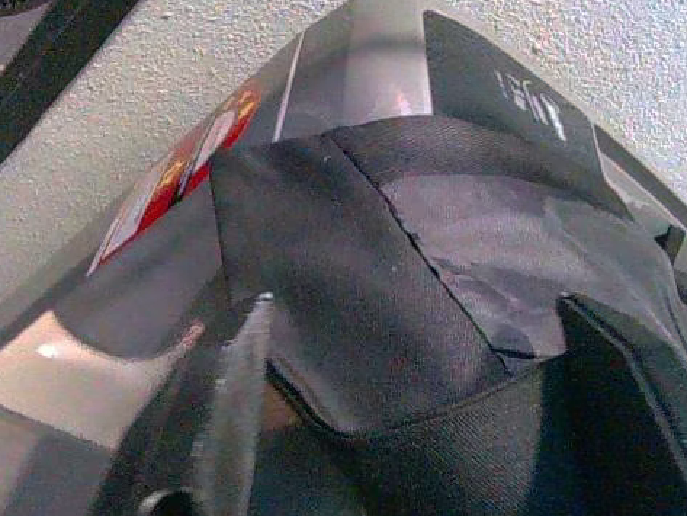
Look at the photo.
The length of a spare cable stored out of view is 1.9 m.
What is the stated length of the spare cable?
1.9 m
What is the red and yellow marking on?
The red and yellow marking is on a grey, smooth surface.
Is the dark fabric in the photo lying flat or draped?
Draped
I'd like the distance from the camera to the surface at (541, 409). Report lengths in cm.
That's 10.1 cm.
Depth of the surface at (50, 41) from the viewer? Report lengths in cm.
About 35.9 cm from the camera.
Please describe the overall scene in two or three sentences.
The view shows a dark fabric item with visible seams in front of grey, smooth-surfaced panels, one of which carries a red and yellow marking. A pale, rough-textured surface fills the upper background. Dark and grey pointed shapes, which may be parts of a gripper, rise from the lower part of the view.
From where this photo was taken, how far away is the point at (397, 345)? Report lengths in cm.
The depth is 11.5 cm.
